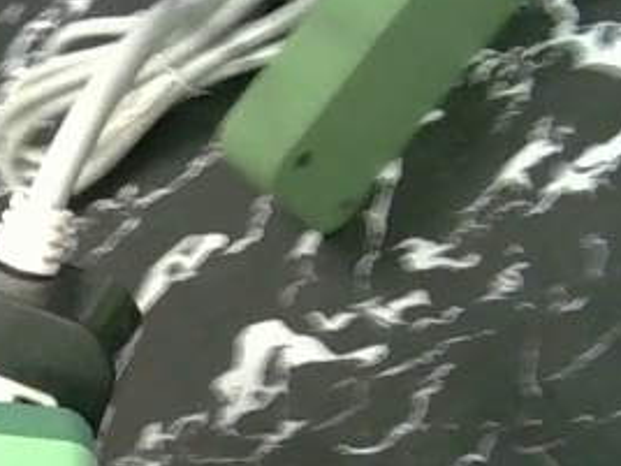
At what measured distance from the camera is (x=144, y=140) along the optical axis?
1.327 feet

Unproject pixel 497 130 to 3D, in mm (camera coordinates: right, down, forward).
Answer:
(53, -30, 333)

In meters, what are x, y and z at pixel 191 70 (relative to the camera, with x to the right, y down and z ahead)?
(-0.044, -0.058, 0.375)

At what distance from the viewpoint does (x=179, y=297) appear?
0.358m

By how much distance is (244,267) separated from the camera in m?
0.352

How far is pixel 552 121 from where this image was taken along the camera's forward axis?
1.071 feet

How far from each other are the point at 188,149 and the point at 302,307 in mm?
84

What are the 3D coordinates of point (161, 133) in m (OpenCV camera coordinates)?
(-0.058, -0.039, 0.394)

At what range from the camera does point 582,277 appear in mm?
304

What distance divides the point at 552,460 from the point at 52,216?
0.169m

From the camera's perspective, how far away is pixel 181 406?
34.1cm

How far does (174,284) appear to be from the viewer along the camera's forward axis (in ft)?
1.188

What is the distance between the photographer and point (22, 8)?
459 millimetres

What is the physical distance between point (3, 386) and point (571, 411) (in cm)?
17.5

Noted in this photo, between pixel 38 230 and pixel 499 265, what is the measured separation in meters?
0.175

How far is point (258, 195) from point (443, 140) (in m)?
0.064

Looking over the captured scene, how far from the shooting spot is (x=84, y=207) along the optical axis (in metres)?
0.396

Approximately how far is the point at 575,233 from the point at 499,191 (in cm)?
2.7
